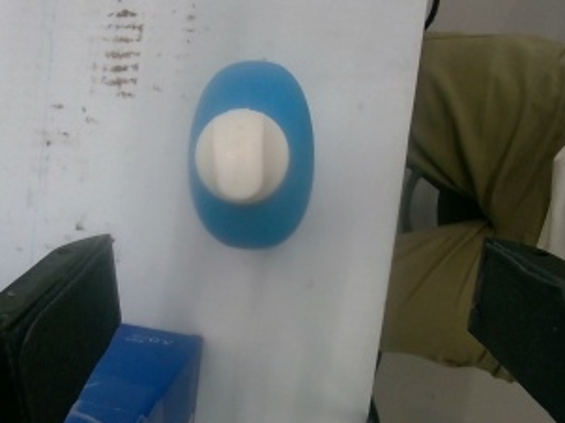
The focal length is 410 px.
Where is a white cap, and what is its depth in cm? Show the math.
Position in the image: (242, 145)
Edges: (209, 123), (274, 188)
Span in pixels = √((274 - 209)² + (188 - 123)²) = 92 px
Actual span ≈ 3.2 cm
Depth = focal length · actual span / span in pixels = 410 · 3.2 / 92 = 14.3 cm
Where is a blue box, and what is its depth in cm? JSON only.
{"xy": [131, 410], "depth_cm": 21.1}
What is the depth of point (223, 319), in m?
0.333
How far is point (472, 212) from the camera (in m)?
0.512
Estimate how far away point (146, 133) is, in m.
0.334
